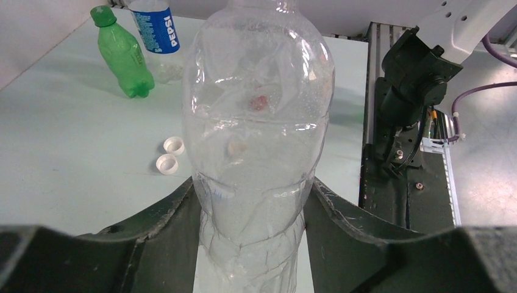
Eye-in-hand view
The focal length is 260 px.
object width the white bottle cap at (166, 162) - 3.3 centimeters
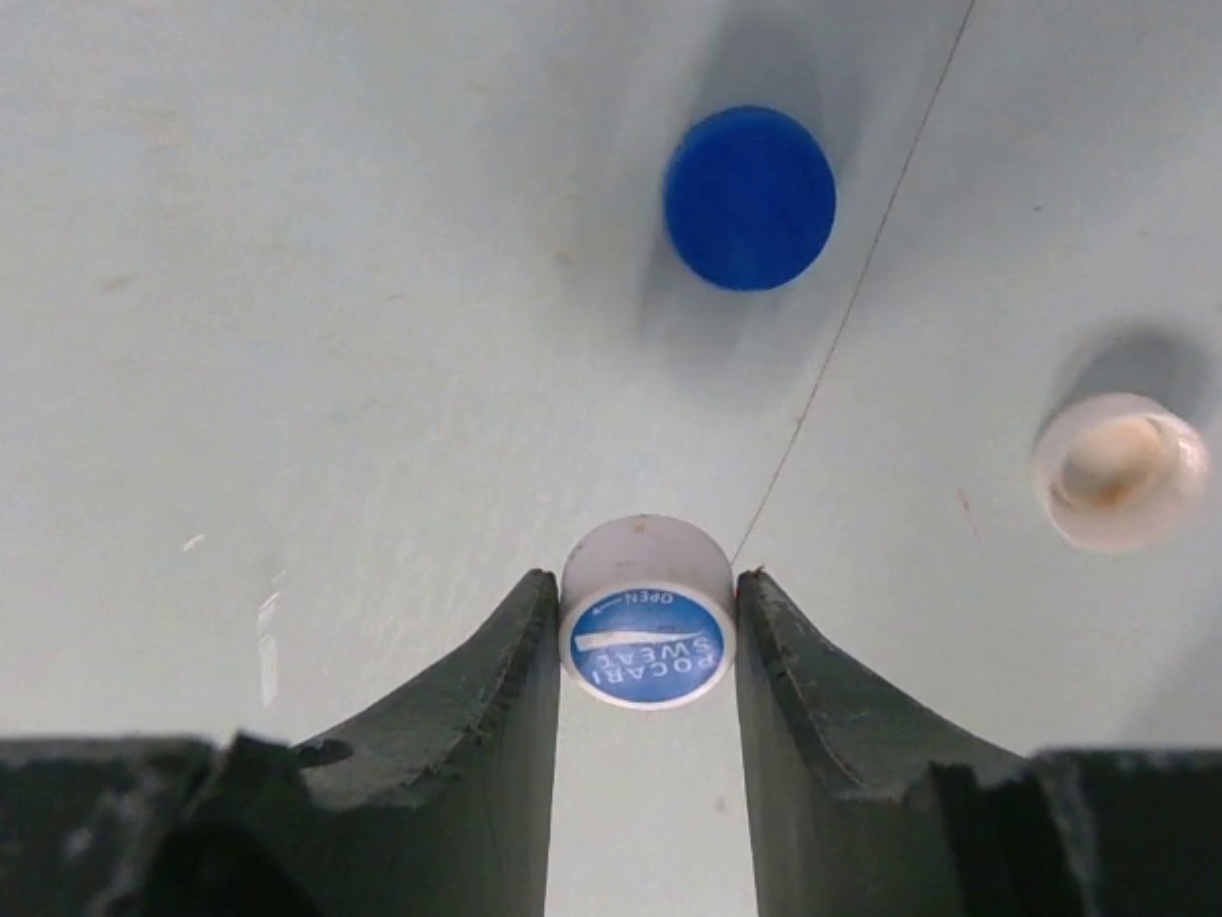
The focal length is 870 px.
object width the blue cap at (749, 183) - 2.9 centimeters
